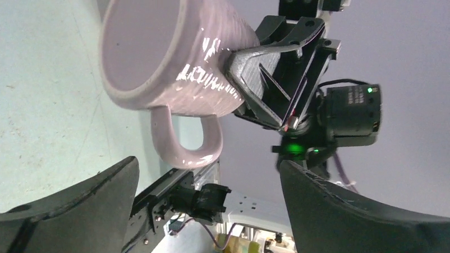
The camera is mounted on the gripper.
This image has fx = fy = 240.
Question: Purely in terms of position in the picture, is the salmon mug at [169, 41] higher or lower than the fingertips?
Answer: Higher.

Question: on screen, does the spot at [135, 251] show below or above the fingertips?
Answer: Below.

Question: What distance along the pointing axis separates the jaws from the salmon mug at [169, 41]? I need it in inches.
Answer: 1.7 inches.

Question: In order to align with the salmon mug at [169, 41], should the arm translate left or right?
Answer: Left.

